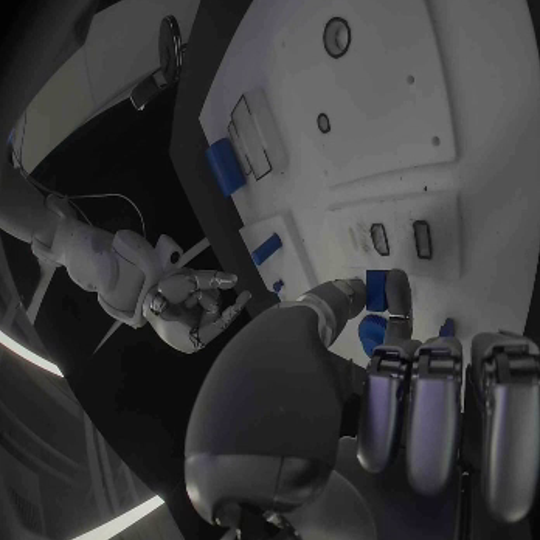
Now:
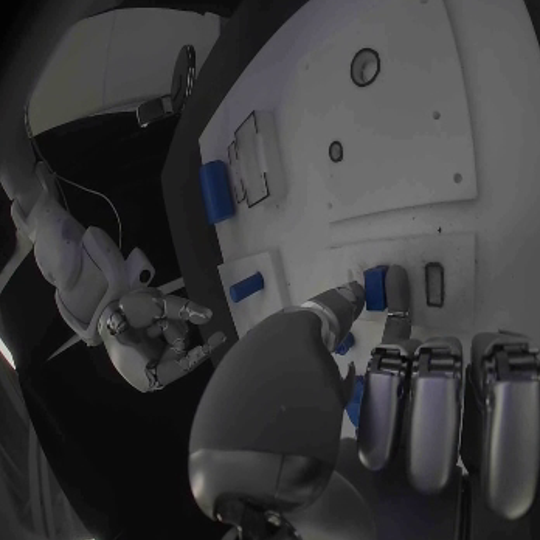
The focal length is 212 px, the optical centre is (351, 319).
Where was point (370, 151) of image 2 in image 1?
[353, 121]
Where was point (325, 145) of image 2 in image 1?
[313, 117]
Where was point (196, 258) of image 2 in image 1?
[218, 223]
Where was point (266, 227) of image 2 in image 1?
[275, 192]
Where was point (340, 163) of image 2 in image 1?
[329, 134]
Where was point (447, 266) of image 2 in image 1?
[434, 223]
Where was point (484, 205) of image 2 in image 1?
[466, 164]
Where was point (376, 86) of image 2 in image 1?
[349, 55]
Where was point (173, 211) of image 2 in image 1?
[188, 184]
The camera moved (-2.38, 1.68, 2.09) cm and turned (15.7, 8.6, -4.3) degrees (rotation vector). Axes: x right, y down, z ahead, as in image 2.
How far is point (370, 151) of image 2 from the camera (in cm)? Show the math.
In image 1: (353, 121)
Lens distortion: too large to triangulate
Estimated depth ≈ 12.0 cm
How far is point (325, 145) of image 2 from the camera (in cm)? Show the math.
In image 1: (313, 117)
Lens distortion: too large to triangulate
Estimated depth ≈ 13.6 cm
